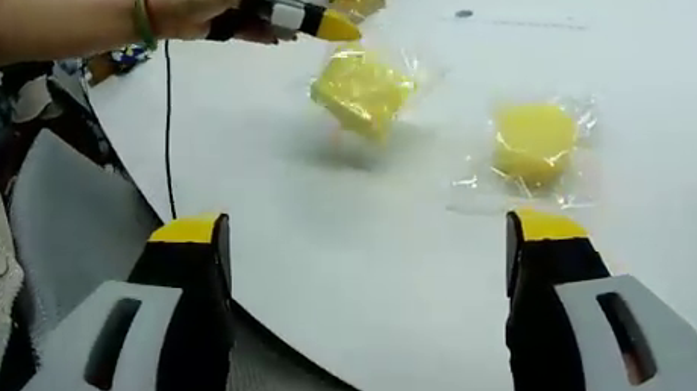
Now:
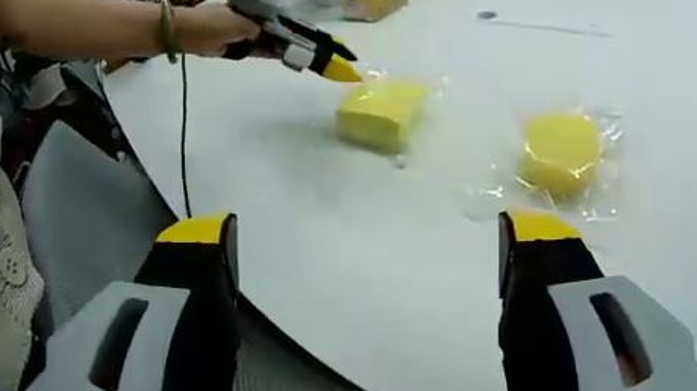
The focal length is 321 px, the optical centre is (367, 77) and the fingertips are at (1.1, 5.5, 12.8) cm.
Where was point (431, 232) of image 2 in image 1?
[410, 224]
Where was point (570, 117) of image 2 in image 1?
[544, 107]
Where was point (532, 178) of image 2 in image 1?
[507, 167]
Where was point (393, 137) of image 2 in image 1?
[371, 132]
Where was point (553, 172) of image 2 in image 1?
[528, 160]
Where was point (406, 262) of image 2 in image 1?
[388, 255]
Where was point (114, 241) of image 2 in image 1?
[102, 247]
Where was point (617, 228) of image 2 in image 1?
[594, 213]
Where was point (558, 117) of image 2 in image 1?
[532, 108]
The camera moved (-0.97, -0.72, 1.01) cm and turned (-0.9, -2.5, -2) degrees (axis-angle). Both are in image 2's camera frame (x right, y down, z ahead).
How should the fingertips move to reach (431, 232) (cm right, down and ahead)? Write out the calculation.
Match in image 1: (410, 224)
Lens distortion: too large to triangulate
Depth by eye ≈ 24.0 cm
Right of the camera ≈ 5.3 cm
Down from the camera ≈ 12.9 cm
Offset = (right, down, depth) - fingertips = (5.3, 12.9, 24.0) - (1.1, 5.5, 12.8) = (4.2, 7.4, 11.2) cm
If I closed now, would that point be between the fingertips? no
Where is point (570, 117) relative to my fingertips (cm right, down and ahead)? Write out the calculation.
Match in image 1: (544, 107)
Lens distortion: too large to triangulate
Depth by eye ≈ 25.5 cm
Right of the camera ≈ 19.0 cm
Down from the camera ≈ 3.8 cm
Offset = (right, down, depth) - fingertips = (19.0, 3.8, 25.5) - (1.1, 5.5, 12.8) = (17.9, -1.7, 12.7) cm
If I closed now, would that point be between the fingertips? no
